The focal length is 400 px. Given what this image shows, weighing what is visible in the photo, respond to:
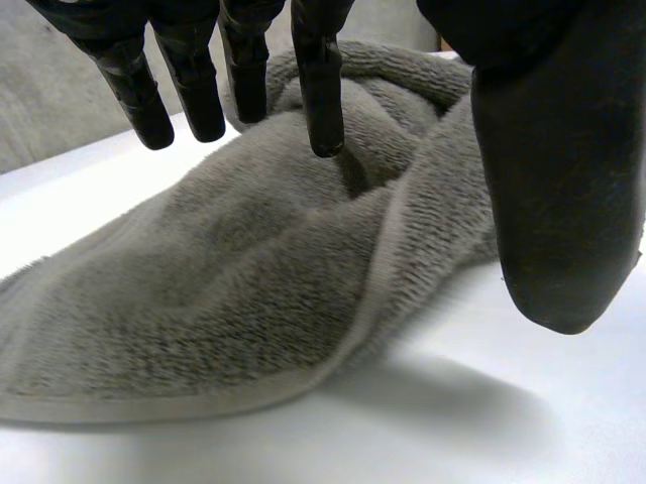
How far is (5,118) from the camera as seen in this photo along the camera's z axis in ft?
1.68

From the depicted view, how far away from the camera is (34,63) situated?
1.716 feet

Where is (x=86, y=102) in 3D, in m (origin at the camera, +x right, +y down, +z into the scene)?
(-0.350, -0.211, 0.578)

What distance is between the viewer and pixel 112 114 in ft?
2.00

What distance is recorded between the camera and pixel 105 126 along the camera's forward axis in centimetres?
60.5

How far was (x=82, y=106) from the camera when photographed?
575 millimetres

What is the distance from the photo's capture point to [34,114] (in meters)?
0.54

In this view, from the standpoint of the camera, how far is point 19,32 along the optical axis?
0.51 m

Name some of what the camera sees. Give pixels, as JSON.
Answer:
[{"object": "towel", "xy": [233, 291]}]

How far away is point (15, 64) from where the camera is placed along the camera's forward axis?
50.9 centimetres
